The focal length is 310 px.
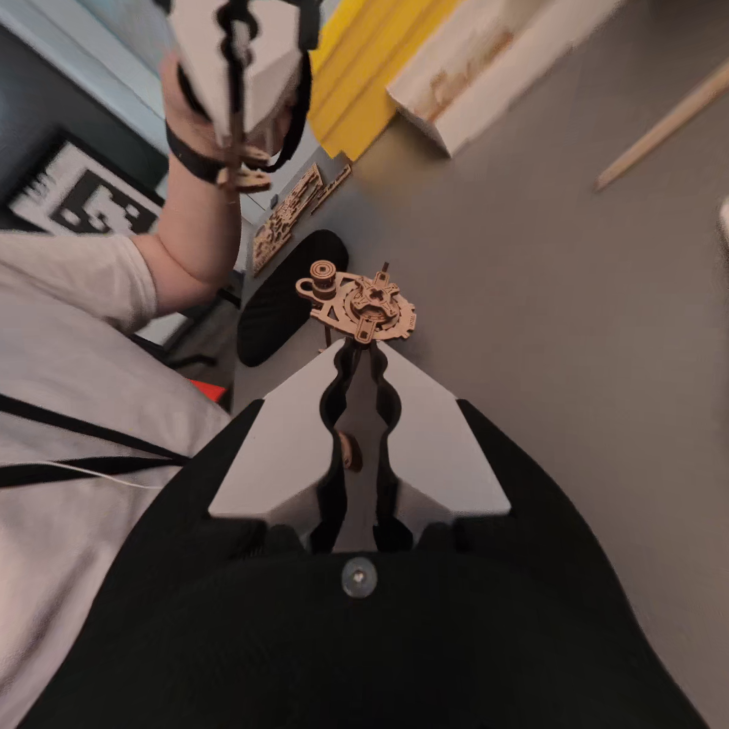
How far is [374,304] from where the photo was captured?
152 millimetres

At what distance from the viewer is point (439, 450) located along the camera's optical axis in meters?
0.077

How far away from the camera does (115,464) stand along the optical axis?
26.6 cm

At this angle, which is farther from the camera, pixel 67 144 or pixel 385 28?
pixel 67 144

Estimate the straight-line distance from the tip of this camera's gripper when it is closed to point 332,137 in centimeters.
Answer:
38.1

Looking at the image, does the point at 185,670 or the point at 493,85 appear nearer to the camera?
the point at 185,670

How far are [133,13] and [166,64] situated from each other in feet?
9.155

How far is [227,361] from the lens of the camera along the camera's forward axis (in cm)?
231.9

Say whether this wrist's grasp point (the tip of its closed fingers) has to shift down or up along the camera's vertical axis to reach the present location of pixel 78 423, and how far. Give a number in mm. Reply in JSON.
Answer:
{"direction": "down", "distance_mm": 64}

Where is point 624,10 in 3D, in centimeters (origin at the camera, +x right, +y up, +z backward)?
(18.7, 25.4, -22.0)

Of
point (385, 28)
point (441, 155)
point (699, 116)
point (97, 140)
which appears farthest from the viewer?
point (97, 140)

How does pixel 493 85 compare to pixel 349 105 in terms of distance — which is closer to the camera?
pixel 493 85

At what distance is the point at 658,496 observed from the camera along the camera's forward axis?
0.367 ft

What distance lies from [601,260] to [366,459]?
17.5 centimetres

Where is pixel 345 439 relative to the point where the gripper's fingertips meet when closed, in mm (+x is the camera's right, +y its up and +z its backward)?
(-11, -63, -52)

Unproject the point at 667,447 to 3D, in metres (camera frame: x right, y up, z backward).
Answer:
(0.114, -0.031, -0.115)

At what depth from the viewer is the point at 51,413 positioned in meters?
0.252

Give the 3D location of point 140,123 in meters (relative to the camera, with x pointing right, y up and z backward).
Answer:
(-1.516, 1.630, -2.072)

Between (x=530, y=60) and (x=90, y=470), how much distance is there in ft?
1.590

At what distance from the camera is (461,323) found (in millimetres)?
200

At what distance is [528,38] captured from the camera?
0.232 metres

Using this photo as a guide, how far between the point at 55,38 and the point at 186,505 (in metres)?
3.070

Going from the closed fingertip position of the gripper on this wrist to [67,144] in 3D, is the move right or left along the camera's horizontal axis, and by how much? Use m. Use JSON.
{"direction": "left", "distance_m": 0.628}

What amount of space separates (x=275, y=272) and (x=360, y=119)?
8.93 inches

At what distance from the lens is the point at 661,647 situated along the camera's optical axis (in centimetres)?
9.8

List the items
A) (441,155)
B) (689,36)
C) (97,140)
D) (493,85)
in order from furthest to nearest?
(97,140) → (441,155) → (493,85) → (689,36)

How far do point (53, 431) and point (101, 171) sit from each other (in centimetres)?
73.9
